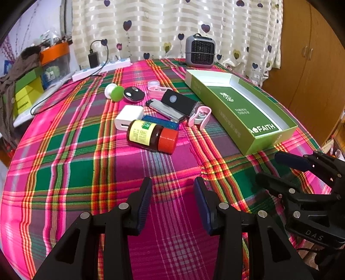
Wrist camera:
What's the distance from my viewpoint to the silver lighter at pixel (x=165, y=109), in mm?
209 millimetres
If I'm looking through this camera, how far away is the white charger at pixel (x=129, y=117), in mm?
175 millimetres
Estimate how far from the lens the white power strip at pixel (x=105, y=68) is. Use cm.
41.1 centimetres
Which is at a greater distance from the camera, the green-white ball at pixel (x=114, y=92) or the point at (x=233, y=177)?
the green-white ball at pixel (x=114, y=92)
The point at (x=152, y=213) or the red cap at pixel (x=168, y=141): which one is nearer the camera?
the point at (x=152, y=213)
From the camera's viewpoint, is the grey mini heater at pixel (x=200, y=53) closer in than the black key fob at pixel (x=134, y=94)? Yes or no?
no
